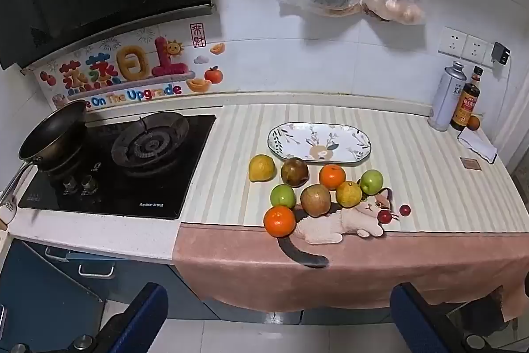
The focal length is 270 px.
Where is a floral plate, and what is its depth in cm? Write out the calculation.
Location: (309, 140)
Endpoints: (267, 139), (370, 146)
Size in the image = sqrt((370 - 267)^2 + (146 - 139)^2) = 103 px
True size ≈ 28.1 cm
Distance = focal length * true size / size in the image = 270 * 28.1 / 103 = 73.7 cm
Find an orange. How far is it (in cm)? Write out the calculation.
Location: (279, 220)
Endpoints: (263, 221), (295, 221)
Size in the image = 295 - 263 = 32 px
True size ≈ 6.5 cm
Distance = focal length * true size / size in the image = 270 * 6.5 / 32 = 54.8 cm
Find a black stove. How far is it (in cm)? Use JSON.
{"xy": [127, 169], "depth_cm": 68.8}
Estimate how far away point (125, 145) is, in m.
0.72
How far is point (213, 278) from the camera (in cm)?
58.0
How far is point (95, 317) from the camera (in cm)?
107.5
